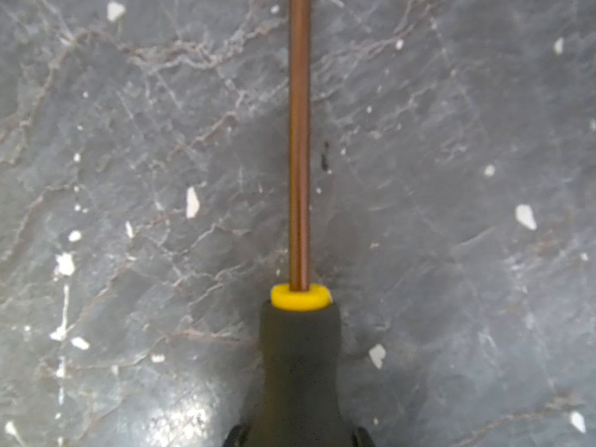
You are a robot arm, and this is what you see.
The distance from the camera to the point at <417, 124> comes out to 8.6 cm.
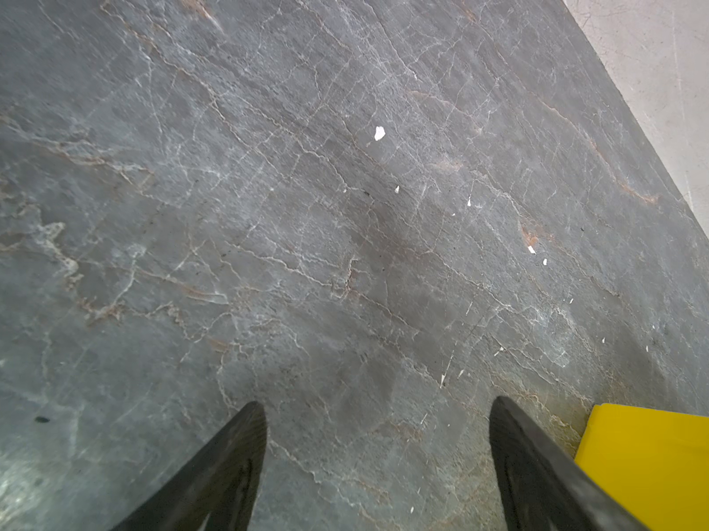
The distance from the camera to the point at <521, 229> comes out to 20.2 cm.
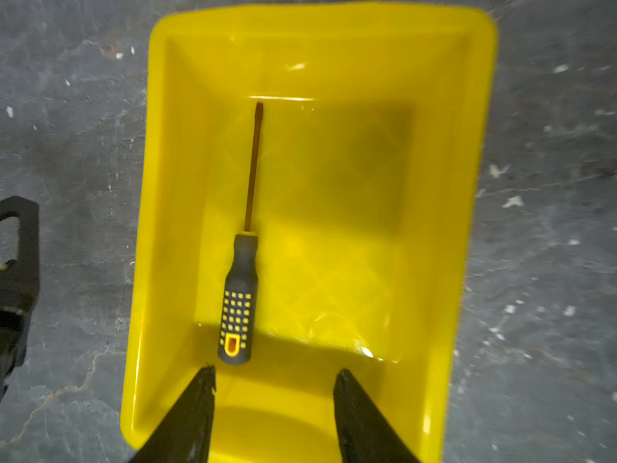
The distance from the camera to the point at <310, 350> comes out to 21.2 cm.
